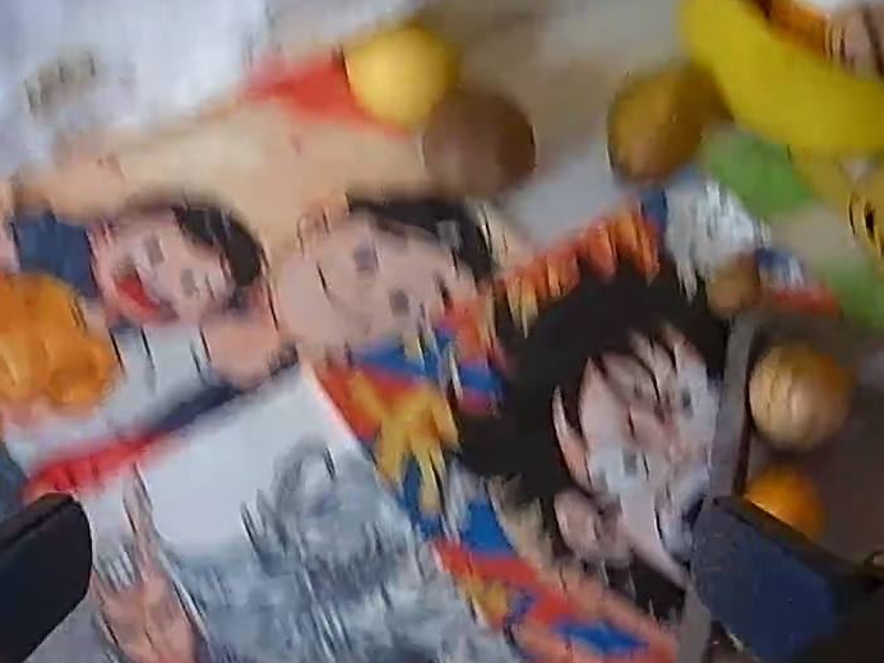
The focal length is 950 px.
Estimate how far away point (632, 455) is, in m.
0.40
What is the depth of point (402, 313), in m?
0.42
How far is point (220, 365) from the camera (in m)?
0.39
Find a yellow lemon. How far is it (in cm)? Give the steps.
Position in the image: (401, 70)
Opposite edges: (365, 110), (429, 32)
Size in the image = sqrt((429 - 365)**2 + (110 - 32)**2) = 101 px
Actual size ~ 5.1 cm
Distance = focal length * actual size / size in the image = 950 * 5.1 / 101 = 48.0 cm
